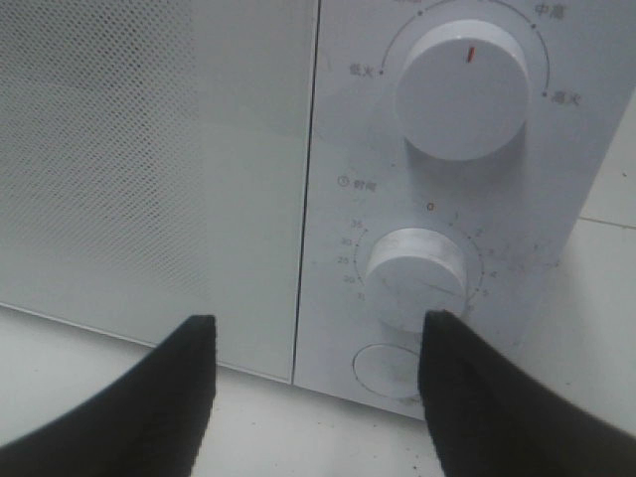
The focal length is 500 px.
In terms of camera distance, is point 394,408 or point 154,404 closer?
point 154,404

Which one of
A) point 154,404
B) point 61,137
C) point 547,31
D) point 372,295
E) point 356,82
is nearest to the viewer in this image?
point 154,404

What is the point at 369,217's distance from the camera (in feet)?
0.612

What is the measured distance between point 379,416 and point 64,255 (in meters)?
0.179

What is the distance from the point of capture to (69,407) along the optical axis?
25.5 centimetres

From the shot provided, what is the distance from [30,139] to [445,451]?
202 mm

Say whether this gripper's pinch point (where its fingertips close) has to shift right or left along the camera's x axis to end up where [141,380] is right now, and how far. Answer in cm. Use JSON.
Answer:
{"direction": "left", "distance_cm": 3.0}

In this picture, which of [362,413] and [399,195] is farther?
[362,413]

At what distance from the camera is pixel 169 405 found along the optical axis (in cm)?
8.6

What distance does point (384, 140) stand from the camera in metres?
0.169

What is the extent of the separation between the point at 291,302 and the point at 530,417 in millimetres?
154

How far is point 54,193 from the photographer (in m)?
0.226

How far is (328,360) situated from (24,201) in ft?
0.526

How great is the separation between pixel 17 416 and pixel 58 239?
3.60 inches

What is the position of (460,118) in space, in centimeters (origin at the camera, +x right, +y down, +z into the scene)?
(4.1, -2.9, 14.3)

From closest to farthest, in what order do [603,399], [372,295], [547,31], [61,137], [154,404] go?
[154,404] < [547,31] < [372,295] < [61,137] < [603,399]

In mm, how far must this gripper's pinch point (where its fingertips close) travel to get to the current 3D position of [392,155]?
78

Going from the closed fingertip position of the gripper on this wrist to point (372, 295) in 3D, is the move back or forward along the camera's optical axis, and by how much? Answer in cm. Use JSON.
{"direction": "forward", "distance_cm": 6.4}

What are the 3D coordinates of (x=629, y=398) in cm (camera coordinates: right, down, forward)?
(17.6, 10.1, 28.3)

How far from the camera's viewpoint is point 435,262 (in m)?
0.171

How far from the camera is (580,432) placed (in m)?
0.070

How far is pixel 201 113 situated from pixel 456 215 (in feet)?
0.328

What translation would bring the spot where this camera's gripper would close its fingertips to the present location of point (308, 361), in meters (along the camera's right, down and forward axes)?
(-0.005, 0.037, 0.119)

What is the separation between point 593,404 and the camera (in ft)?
0.910

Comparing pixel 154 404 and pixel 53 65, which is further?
pixel 53 65

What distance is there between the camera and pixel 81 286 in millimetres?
254

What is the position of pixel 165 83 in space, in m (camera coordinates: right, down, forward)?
(-0.056, -0.050, 0.182)
